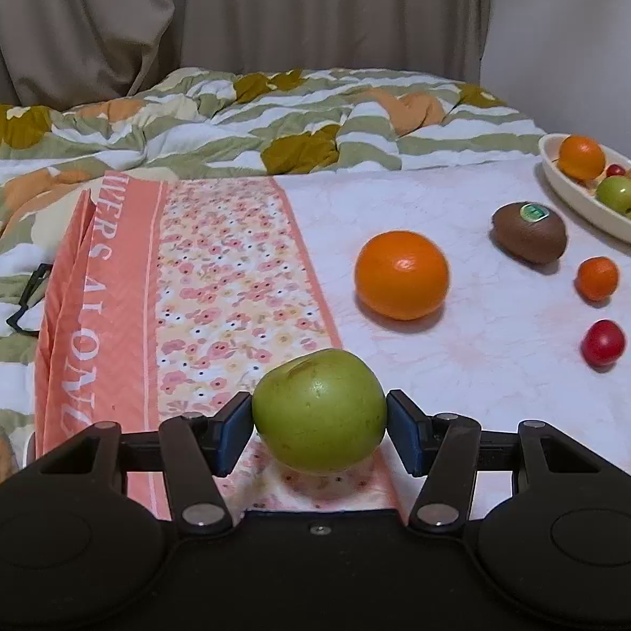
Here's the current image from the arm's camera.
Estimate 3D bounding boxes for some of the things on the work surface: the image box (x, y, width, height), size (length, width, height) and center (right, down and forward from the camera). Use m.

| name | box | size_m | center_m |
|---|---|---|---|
| orange fruit | [355, 231, 94, 90] | [0.054, 0.040, 0.041] | [0.050, -0.018, 0.231] |

